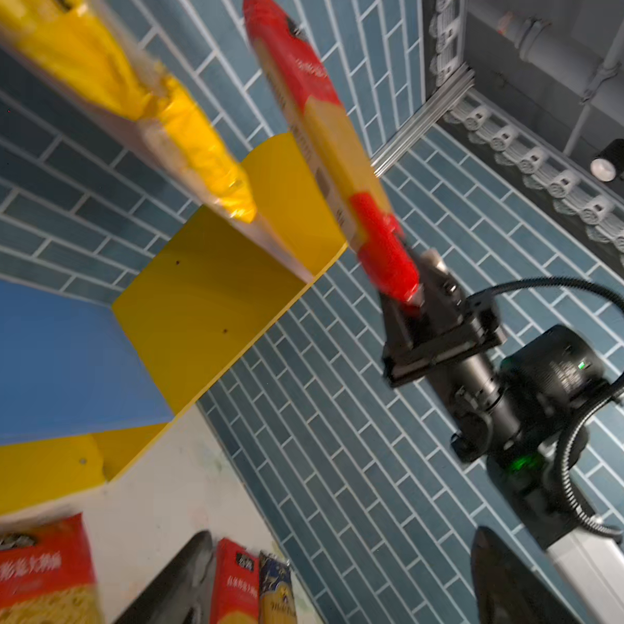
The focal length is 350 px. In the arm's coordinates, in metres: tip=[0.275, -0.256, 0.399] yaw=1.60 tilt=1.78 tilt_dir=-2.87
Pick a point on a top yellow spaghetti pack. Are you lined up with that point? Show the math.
Top yellow spaghetti pack: at (60, 33)
Going straight down, the gripper lands: below the image
Gap right in the image: about -0.160 m
Gap up in the image: about 0.038 m
Image right, in the arm's axes = (cos(yaw), sin(yaw)) = (cos(1.60), sin(1.60)) = (-0.029, 1.000)
Image up, in the arm's axes = (-sin(yaw), cos(yaw)) = (-1.000, -0.029)
Move = gap right * image right + gap up * image up = -0.160 * (-0.029, 1.000) + 0.038 * (-1.000, -0.029) = (-0.033, -0.161) m
Goal = tip + move = (0.275, -0.256) + (-0.033, -0.161) = (0.242, -0.417) m
Length of the move = sqrt((-0.033)^2 + (-0.161)^2) = 0.164 m
Lined up (within 0.02 m)? 0.164 >= 0.02, so no
